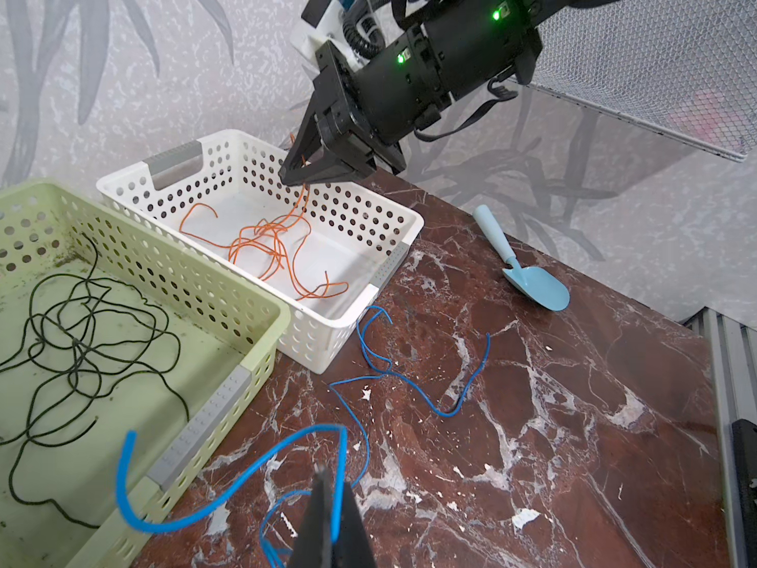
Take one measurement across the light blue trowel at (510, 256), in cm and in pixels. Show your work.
Real span: about 17.5 cm
Opposite edges: (478, 224), (562, 309)
Apparent span = sqrt((562 - 478)^2 + (309 - 224)^2) = 120 px
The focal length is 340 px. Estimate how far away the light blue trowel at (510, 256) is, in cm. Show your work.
Depth = focal length * real span / apparent span = 340 * 17.5 / 120 = 49.6 cm
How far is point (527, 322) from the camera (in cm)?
44.2
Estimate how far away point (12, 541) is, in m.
0.214
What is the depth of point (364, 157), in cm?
27.3
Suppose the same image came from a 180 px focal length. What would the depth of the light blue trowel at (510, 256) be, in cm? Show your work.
Depth = focal length * real span / apparent span = 180 * 17.5 / 120 = 26.2 cm
